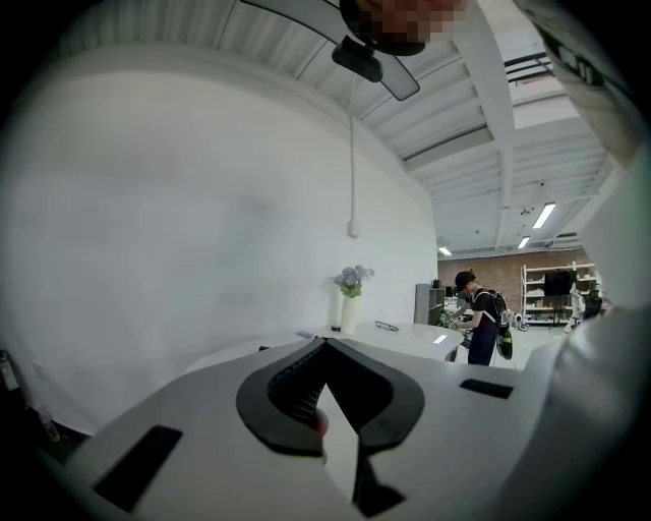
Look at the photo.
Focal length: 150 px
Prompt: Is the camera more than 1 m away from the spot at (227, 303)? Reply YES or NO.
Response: NO

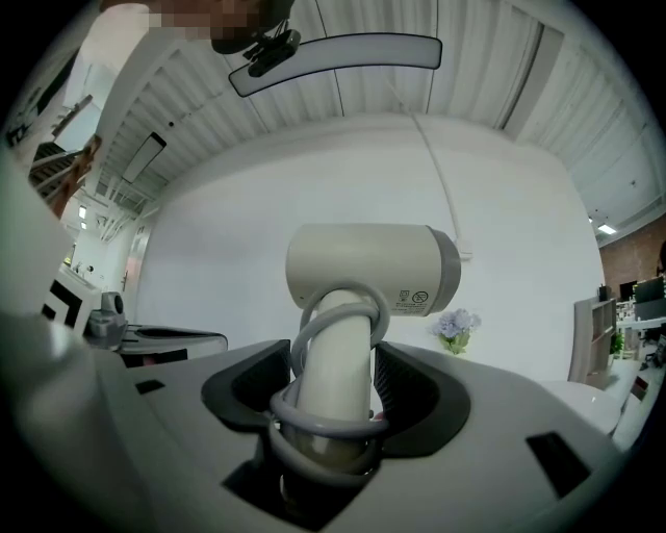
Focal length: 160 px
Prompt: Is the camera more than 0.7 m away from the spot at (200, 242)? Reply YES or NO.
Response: YES

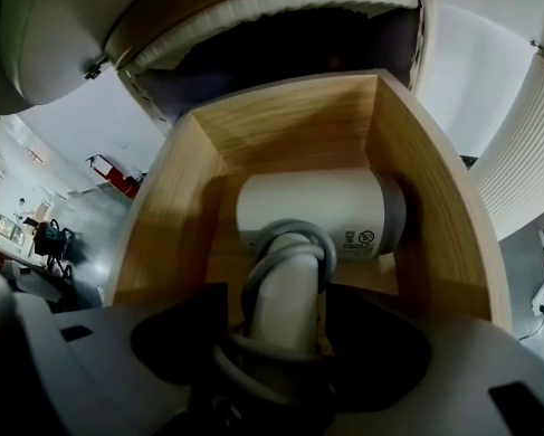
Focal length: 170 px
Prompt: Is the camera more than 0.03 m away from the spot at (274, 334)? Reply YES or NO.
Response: YES

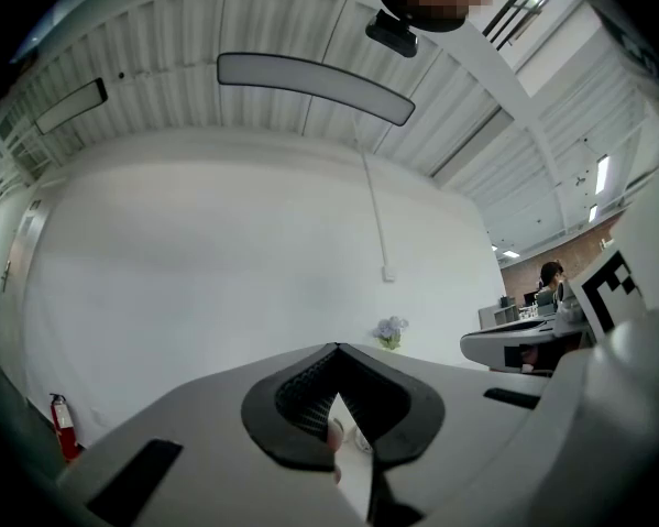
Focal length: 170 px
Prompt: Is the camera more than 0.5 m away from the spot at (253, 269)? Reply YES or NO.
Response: YES

